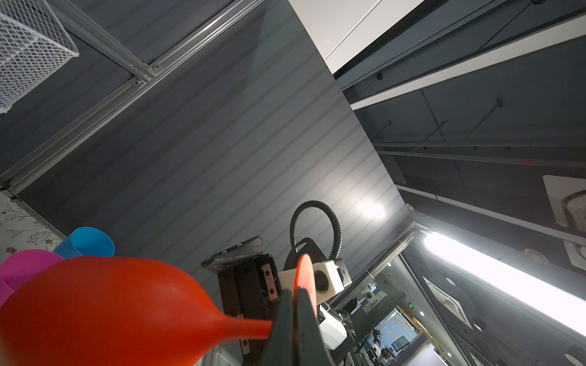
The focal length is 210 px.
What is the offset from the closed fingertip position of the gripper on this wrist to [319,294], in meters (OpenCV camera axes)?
(0.028, 0.059, 0.123)

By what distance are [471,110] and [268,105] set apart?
274.3 cm

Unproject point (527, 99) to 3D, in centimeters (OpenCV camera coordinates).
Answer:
(214.0, -71.3, 186.7)

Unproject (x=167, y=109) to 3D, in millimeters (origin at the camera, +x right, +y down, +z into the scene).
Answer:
(-386, -211, 629)

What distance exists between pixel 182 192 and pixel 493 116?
118.36 inches

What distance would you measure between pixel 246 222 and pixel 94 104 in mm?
533

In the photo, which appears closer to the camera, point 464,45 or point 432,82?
point 432,82

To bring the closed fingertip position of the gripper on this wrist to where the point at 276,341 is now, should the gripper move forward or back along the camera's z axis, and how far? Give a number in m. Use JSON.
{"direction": "back", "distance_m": 0.030}

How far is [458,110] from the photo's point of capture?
2465 millimetres

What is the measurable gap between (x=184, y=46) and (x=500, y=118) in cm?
294.4

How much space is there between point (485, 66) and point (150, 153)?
1.897 meters

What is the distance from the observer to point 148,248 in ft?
2.221

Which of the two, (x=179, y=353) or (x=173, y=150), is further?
(x=173, y=150)

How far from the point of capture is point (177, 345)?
0.358 feet

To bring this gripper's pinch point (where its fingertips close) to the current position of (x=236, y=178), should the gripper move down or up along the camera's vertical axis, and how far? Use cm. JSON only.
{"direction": "up", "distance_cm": 6.5}

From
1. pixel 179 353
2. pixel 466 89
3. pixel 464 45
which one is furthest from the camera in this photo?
pixel 466 89

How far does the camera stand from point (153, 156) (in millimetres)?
640

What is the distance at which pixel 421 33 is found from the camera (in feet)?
6.533

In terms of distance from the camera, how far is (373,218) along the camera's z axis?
859 millimetres

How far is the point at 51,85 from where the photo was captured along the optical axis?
1.373 feet

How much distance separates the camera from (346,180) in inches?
31.56

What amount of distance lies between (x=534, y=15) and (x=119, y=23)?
8.272ft

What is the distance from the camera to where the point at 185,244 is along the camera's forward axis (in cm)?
70.2

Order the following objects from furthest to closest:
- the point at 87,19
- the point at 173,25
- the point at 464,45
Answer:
the point at 464,45 → the point at 173,25 → the point at 87,19

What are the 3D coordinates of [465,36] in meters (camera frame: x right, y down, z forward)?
(1.628, -1.300, 1.932)

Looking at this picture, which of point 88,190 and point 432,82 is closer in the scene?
point 88,190

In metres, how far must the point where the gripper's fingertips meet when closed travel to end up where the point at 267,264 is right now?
0.178
